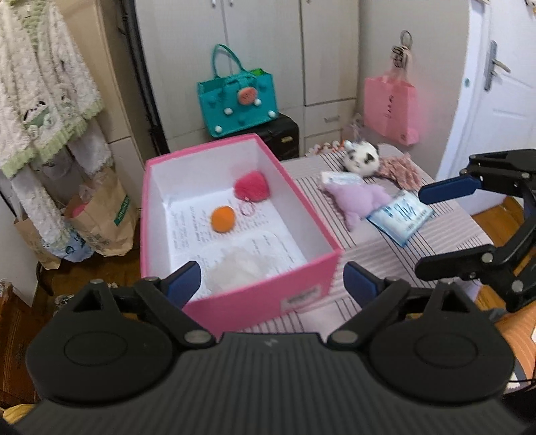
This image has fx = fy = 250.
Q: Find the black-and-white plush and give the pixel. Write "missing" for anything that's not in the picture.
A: (362, 158)
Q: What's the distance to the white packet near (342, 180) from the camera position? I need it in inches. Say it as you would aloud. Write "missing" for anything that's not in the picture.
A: nineteen inches
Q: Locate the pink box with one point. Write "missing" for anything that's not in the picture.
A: (235, 301)
